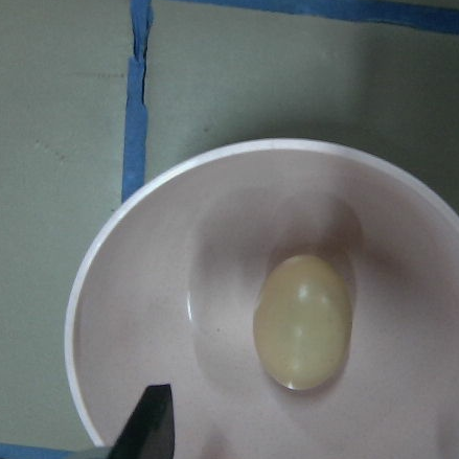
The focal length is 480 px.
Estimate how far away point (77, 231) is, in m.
0.227
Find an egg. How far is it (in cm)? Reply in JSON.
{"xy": [303, 311], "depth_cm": 19.5}
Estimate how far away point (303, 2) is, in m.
0.204
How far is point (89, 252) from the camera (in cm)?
15.6
